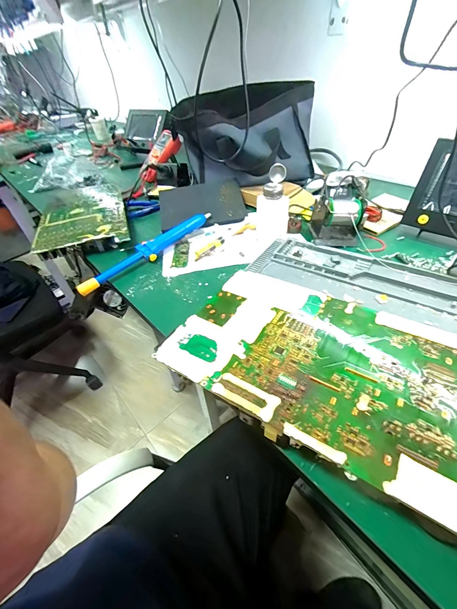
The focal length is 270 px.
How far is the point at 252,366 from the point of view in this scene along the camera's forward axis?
0.995 ft

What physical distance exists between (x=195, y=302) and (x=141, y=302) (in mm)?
101

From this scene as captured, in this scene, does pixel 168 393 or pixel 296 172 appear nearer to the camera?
pixel 296 172

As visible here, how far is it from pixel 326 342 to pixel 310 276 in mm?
188

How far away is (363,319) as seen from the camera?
346 mm

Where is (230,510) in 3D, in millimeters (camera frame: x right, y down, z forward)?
(2, 320, 418)

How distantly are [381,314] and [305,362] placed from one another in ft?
0.428

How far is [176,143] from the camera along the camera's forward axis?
34.93 inches

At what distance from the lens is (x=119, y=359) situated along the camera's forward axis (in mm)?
1555

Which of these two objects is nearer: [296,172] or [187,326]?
[187,326]

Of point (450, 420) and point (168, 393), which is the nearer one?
point (450, 420)

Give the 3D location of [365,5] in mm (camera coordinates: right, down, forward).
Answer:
(337, -738, 665)

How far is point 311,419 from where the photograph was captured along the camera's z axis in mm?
255

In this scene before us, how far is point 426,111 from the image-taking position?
0.623 m

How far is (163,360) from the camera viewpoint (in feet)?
1.050

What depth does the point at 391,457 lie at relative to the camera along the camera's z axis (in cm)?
22.5

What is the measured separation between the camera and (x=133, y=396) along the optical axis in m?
1.194

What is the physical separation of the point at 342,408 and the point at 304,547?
83.8cm

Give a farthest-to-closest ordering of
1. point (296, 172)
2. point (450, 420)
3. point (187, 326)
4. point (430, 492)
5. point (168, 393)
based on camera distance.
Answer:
point (168, 393) → point (296, 172) → point (187, 326) → point (450, 420) → point (430, 492)

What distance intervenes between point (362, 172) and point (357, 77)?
27.5 centimetres

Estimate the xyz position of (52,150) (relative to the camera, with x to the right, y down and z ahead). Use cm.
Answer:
(-86.6, -76.0, 132.7)

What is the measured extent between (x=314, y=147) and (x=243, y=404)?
92.7cm

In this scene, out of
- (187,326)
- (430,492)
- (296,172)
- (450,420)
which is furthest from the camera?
(296,172)
